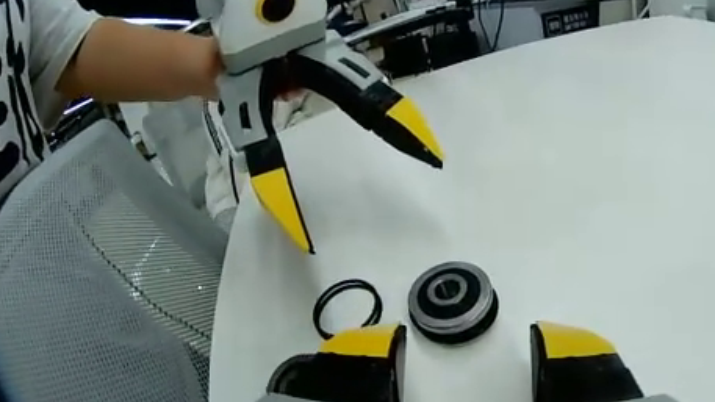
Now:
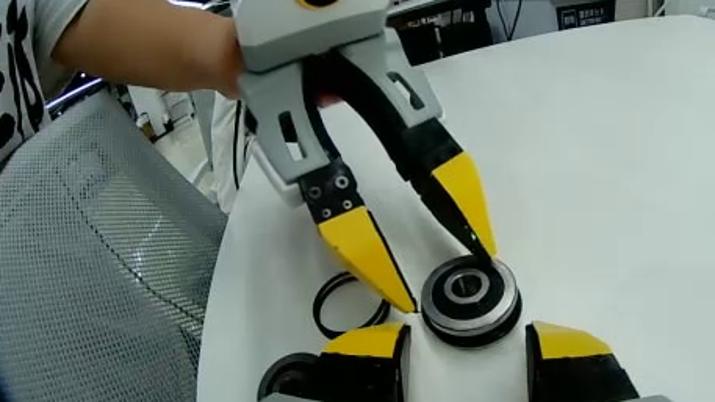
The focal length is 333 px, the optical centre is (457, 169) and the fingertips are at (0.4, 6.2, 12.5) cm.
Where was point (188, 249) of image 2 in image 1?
[188, 263]
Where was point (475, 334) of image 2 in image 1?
[456, 331]
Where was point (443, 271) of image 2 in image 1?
[427, 276]
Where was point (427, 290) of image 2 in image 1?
[413, 294]
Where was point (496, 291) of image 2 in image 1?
[473, 293]
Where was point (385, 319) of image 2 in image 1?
[379, 321]
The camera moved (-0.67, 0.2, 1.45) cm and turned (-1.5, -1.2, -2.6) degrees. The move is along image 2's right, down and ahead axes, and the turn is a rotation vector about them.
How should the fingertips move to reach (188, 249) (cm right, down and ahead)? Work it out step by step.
Same point in image 1: (188, 263)
Lens distortion: too large to triangulate
Depth ≈ 20.2 cm
Right of the camera ≈ -22.3 cm
Down from the camera ≈ 6.6 cm
Offset = (right, down, depth) − fingertips = (-22.3, 6.6, 20.2) − (0.4, 6.2, 12.5) = (-22.7, 0.4, 7.7) cm
Would the fingertips close on that exact spot? no
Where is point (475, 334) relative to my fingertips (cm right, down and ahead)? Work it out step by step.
Same point in image 1: (456, 331)
Lens distortion: too large to triangulate
Depth ≈ 12.1 cm
Right of the camera ≈ 0.7 cm
Down from the camera ≈ 6.6 cm
Offset = (right, down, depth) − fingertips = (0.7, 6.6, 12.1) − (0.4, 6.2, 12.5) = (0.3, 0.4, -0.4) cm
Would the fingertips close on that exact spot? yes
